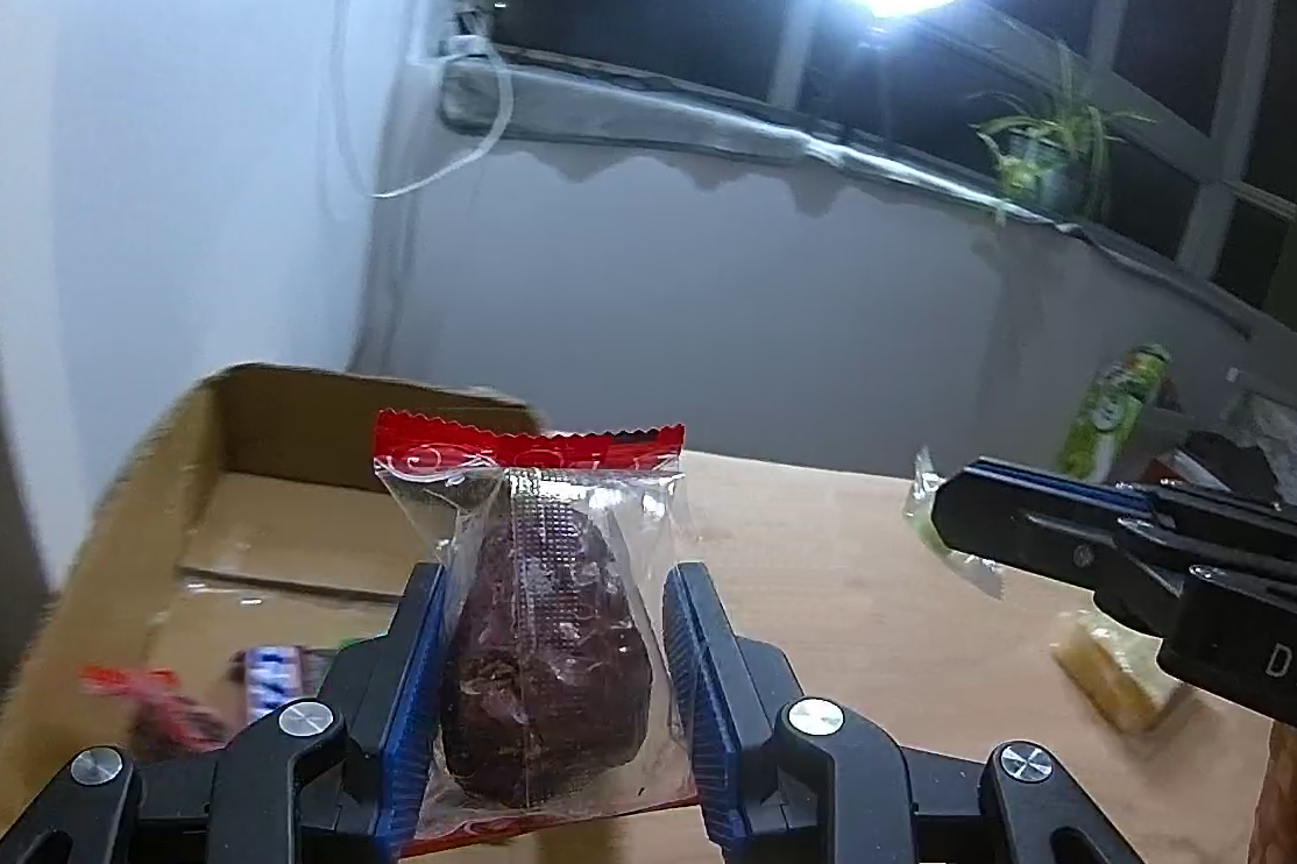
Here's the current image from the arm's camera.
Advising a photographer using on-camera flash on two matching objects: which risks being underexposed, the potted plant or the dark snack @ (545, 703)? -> the potted plant
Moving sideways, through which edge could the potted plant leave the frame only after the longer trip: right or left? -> left
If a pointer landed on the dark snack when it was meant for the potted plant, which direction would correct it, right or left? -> right
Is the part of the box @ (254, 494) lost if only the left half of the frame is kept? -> no
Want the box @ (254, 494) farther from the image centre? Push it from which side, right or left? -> right
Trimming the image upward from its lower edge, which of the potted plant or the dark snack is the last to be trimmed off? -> the potted plant
